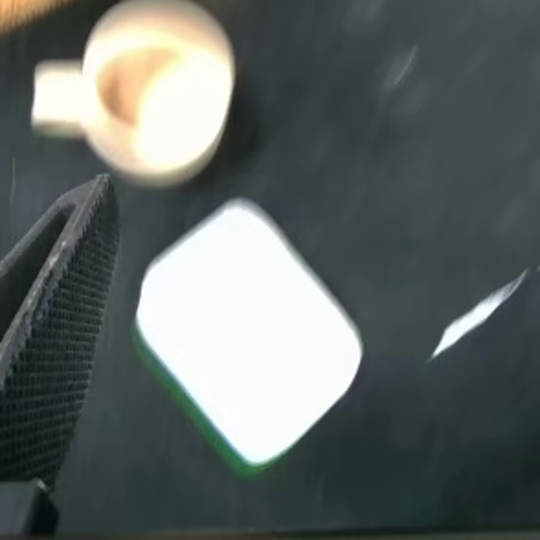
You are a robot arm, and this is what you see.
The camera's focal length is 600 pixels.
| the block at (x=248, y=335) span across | 0.091 metres |
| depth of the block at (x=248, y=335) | 0.236 metres |
